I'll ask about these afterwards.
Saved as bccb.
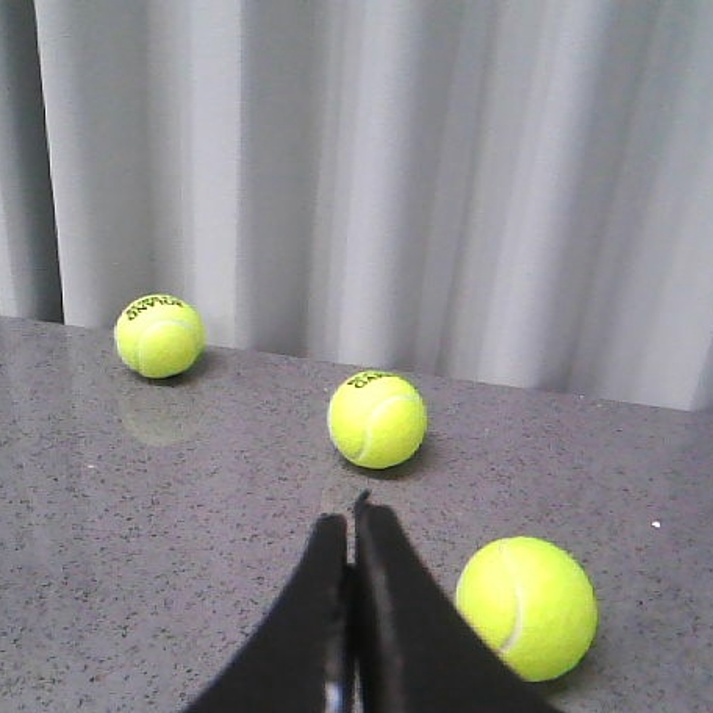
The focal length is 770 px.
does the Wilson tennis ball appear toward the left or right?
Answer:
left
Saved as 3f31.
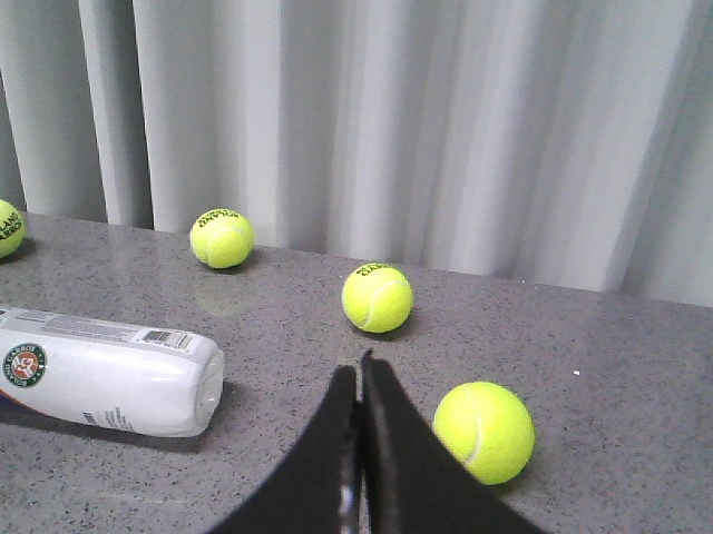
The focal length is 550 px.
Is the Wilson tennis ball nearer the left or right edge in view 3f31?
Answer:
left
